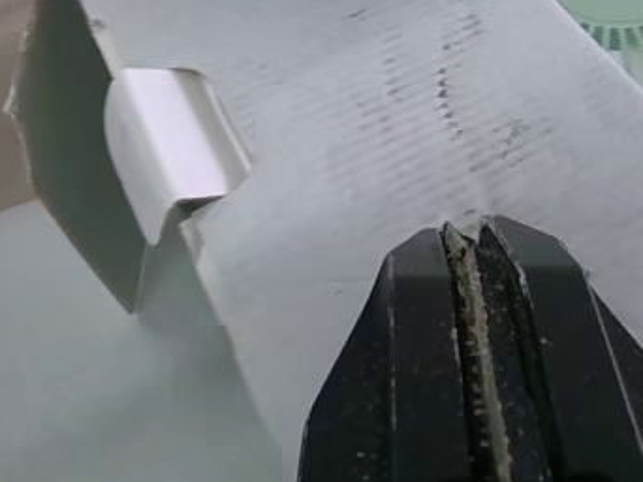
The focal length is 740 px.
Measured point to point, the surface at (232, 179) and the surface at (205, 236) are 0.4 in apart.
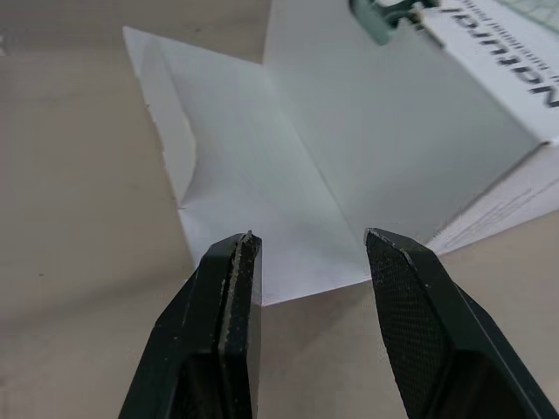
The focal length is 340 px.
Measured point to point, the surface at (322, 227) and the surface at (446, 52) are 3.1 in apart.
